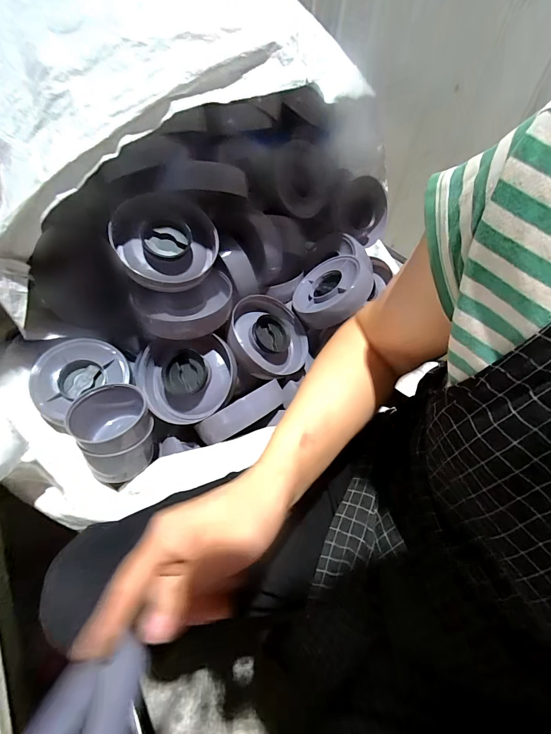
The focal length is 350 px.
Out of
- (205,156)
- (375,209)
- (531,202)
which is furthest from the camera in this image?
(375,209)

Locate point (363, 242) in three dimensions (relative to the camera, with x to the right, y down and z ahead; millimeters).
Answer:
(228, -321, 881)

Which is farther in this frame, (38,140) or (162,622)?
(38,140)

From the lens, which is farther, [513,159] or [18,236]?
[18,236]

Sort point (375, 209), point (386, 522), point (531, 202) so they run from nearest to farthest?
point (531, 202) < point (386, 522) < point (375, 209)

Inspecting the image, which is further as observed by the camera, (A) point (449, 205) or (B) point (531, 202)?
(A) point (449, 205)

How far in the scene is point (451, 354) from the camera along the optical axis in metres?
0.235

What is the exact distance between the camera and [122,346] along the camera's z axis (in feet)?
2.429

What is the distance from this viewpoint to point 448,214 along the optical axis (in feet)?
0.730

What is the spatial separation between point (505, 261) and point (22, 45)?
0.677m

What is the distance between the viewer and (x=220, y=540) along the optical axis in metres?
0.232

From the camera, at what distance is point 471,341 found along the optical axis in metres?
0.218

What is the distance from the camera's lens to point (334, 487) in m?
0.414

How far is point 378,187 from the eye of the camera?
2.600ft

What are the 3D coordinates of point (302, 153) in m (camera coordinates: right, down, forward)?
(0.058, -0.457, 0.735)

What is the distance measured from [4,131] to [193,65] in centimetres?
28.5

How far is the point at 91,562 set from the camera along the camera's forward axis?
0.373m

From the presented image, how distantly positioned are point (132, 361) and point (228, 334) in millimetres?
272

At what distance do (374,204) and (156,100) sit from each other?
0.551m

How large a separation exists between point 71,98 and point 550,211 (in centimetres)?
55.6

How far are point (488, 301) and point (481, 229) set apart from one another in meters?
0.042

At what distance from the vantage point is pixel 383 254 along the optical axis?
3.126 ft

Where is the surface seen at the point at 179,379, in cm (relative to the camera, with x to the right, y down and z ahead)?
(-15.7, 2.1, 57.4)
